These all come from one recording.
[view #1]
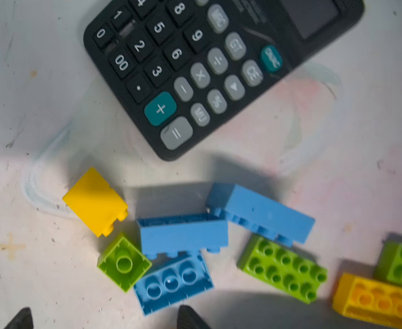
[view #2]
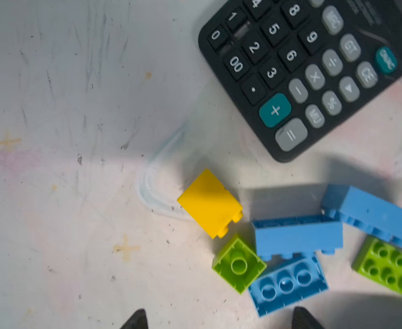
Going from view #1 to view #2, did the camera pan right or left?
Left.
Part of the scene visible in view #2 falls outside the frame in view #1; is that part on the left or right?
Left.
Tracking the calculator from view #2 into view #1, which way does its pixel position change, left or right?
Left.
